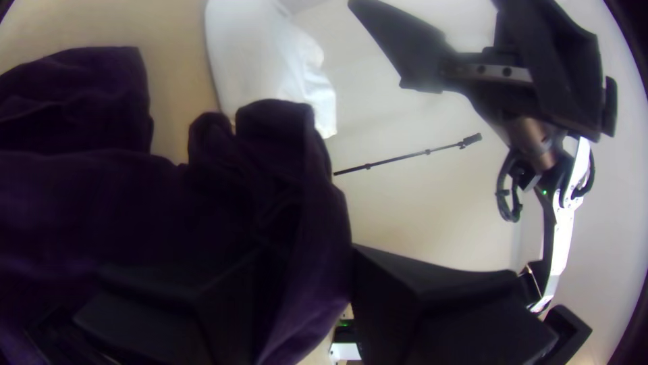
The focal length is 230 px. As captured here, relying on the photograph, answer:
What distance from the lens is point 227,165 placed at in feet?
0.363

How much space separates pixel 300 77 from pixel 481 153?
1430 millimetres

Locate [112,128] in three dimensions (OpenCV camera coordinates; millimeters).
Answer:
(-111, -33, 95)

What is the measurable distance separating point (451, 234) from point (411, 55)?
5.200 ft

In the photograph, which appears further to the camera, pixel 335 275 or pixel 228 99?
pixel 228 99

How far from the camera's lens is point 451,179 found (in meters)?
1.288

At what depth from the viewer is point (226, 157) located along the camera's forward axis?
11.2 cm

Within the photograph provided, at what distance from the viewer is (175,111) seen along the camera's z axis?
0.574ft

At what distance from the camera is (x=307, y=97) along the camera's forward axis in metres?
0.354

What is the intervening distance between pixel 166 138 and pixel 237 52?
0.132 metres

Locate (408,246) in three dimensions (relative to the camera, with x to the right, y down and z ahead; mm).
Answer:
(695, 410, 1469)

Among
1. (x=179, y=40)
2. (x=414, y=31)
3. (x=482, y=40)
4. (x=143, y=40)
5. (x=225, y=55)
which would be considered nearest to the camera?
(x=414, y=31)

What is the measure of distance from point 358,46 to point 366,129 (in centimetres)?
57.8

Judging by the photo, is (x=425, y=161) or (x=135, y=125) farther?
(x=425, y=161)

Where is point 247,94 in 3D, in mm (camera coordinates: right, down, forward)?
(-65, -100, 232)

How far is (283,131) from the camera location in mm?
112

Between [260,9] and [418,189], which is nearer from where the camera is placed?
[260,9]

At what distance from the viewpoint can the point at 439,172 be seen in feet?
4.284

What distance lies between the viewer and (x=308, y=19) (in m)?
0.772

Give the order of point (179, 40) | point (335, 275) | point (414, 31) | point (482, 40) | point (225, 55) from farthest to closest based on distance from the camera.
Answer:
point (482, 40)
point (225, 55)
point (179, 40)
point (414, 31)
point (335, 275)

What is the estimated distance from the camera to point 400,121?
1455 mm

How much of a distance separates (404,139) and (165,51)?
5.023 ft

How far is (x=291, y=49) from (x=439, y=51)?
0.826ft
